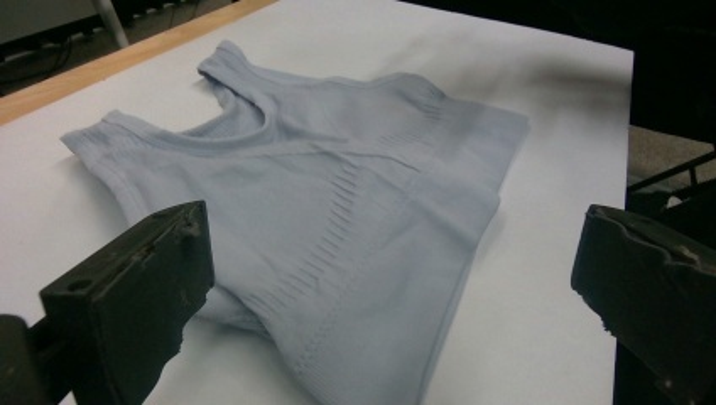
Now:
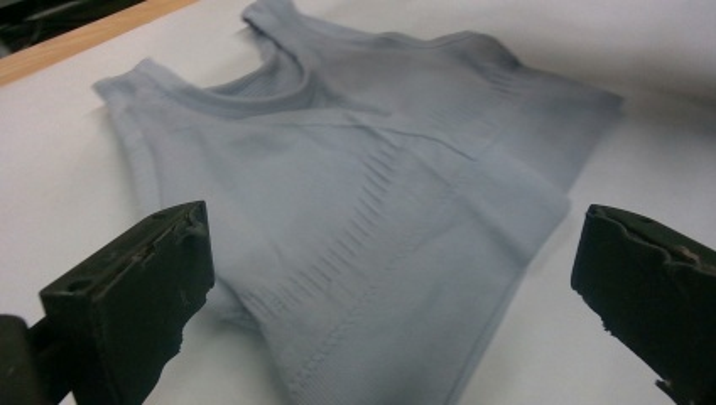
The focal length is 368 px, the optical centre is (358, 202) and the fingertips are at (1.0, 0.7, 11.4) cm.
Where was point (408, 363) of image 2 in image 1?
[391, 338]
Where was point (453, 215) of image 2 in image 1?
[410, 216]
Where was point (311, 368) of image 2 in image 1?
[312, 350]
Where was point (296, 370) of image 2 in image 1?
[299, 353]
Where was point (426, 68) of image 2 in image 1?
[369, 103]
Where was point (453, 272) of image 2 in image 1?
[416, 262]
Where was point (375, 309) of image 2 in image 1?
[358, 297]
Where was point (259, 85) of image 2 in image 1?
[223, 127]
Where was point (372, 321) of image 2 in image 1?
[357, 307]
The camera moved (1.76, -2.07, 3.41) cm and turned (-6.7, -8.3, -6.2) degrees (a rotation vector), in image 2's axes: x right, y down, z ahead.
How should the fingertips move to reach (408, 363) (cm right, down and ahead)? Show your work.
Match in image 1: (391, 338)
Lens distortion: small
With the camera's turn undone = (391, 338) rotated by (6.7, 8.3, 6.2) degrees = (431, 299)
Parallax in y = 299 - 363 = -64 px
Pixels from centre = 299 - 202 = 97 px
Depth = (focal length * move down - pixels from centre * move ahead) / parallax = (368 * (-2.07) - 97 * 3.41) / (-64) = (-761.76 - 330.77) / (-64) = -1092.53 / (-64) = 17.1 cm
Right of the camera = (x - centre x) * depth / focal length = (408 - 358) * 17.1 / 368 = 2.3 cm
Down from the camera = (y - centre y) * depth / focal length = (363 - 202) * 17.1 / 368 = 7.5 cm
From the fingertips = (right, down, depth) - fingertips = (2.3, 7.5, 17.1) - (1.0, 0.7, 11.4) = (1.3, 6.8, 5.7) cm
If I closed now, would that point be between the fingertips? no
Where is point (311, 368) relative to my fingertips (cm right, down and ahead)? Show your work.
Match in image 1: (312, 350)
Lens distortion: small
With the camera's turn undone = (312, 350) rotated by (6.7, 8.3, 6.2) degrees = (354, 298)
Parallax in y = 298 - 368 = -70 px
Pixels from centre = 298 - 202 = 96 px
Depth = (focal length * move down - pixels from centre * move ahead) / parallax = (368 * (-2.07) - 96 * 3.41) / (-70) = (-761.76 - 327.36) / (-70) = -1089.12 / (-70) = 15.6 cm
Right of the camera = (x - centre x) * depth / focal length = (311 - 358) * 15.6 / 368 = -2.0 cm
Down from the camera = (y - centre y) * depth / focal length = (368 - 202) * 15.6 / 368 = 7.0 cm
From the fingertips = (right, down, depth) - fingertips = (-2.0, 7.0, 15.6) - (1.0, 0.7, 11.4) = (-3.0, 6.3, 4.2) cm
If I closed now, would that point be between the fingertips? no
